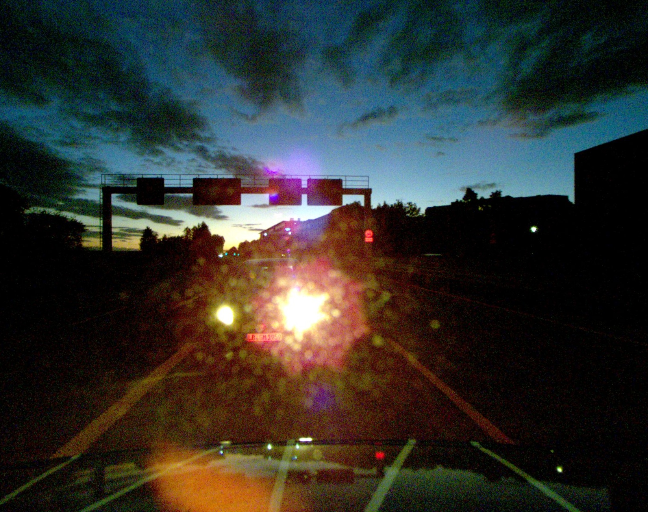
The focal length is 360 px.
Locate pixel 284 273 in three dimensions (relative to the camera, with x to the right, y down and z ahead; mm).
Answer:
(-723, 317, 6442)

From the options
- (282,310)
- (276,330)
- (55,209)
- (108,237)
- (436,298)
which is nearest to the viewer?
(276,330)

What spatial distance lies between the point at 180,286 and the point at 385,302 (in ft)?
45.7

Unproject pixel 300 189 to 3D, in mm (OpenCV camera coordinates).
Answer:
(-1951, -5480, 29437)

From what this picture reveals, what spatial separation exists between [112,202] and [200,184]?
738 cm

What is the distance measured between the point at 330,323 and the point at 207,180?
23.5 meters

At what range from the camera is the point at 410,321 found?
28.4 ft

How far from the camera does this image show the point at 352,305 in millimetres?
11502

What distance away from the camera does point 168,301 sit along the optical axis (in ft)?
44.7

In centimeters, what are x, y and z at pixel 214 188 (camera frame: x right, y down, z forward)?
(-889, -551, 2859)

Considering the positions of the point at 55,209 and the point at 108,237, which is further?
the point at 108,237

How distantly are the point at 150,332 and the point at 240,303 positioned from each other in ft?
12.2

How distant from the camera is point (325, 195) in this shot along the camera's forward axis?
3048 cm

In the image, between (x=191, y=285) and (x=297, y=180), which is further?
(x=297, y=180)

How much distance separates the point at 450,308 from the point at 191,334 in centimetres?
705

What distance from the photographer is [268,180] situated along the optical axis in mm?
29072

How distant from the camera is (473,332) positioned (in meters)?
7.45

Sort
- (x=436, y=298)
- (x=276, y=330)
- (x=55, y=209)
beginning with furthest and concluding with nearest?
(x=55, y=209) → (x=436, y=298) → (x=276, y=330)

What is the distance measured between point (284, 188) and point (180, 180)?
8.44 meters

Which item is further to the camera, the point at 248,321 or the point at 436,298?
the point at 436,298

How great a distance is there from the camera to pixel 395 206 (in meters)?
64.0

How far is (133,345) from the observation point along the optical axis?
6.80 m

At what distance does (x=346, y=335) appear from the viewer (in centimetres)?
733
